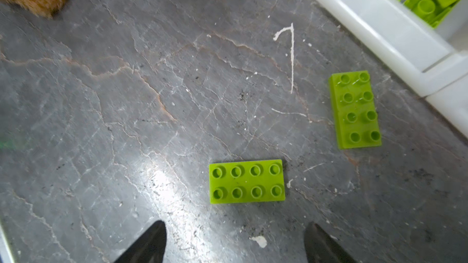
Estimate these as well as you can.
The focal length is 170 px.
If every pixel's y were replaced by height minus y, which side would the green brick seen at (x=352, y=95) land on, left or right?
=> right
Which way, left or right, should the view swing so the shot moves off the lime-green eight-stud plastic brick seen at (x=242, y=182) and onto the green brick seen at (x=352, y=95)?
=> right
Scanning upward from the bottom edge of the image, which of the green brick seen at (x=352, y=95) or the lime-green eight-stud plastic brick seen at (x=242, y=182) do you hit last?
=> the green brick
